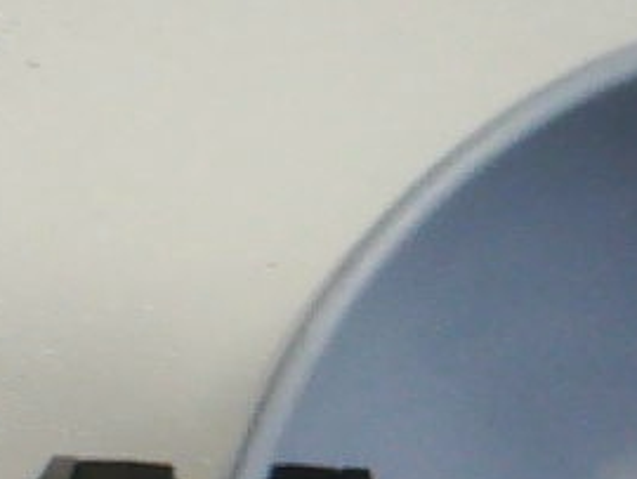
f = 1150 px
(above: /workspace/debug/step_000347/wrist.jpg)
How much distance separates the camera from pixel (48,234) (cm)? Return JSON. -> {"estimate_cm": 33}
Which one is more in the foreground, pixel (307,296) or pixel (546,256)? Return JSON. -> {"estimate": "pixel (546,256)"}
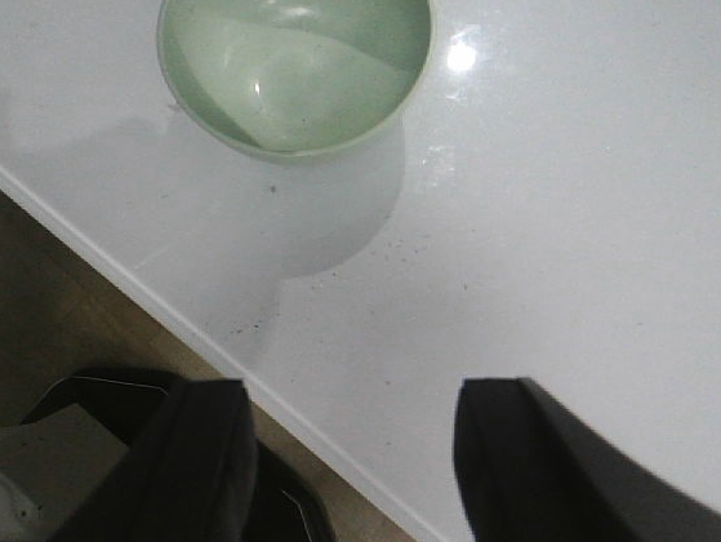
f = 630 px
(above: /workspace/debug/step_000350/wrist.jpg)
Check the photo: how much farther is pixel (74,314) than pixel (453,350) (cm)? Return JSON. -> {"estimate_cm": 76}
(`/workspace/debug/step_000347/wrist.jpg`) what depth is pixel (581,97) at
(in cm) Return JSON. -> {"estimate_cm": 14}
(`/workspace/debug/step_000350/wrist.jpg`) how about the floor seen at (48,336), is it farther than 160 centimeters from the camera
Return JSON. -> {"estimate": false}
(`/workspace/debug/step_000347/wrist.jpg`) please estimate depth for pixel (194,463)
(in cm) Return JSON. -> {"estimate_cm": 32}
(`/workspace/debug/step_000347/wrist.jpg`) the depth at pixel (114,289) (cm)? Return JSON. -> {"estimate_cm": 33}
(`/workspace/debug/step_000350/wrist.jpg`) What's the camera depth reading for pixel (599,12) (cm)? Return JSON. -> {"estimate_cm": 38}
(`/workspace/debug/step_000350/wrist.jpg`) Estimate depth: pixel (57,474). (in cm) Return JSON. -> {"estimate_cm": 75}
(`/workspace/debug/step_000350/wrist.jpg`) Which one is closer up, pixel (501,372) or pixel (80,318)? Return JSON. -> {"estimate": "pixel (501,372)"}
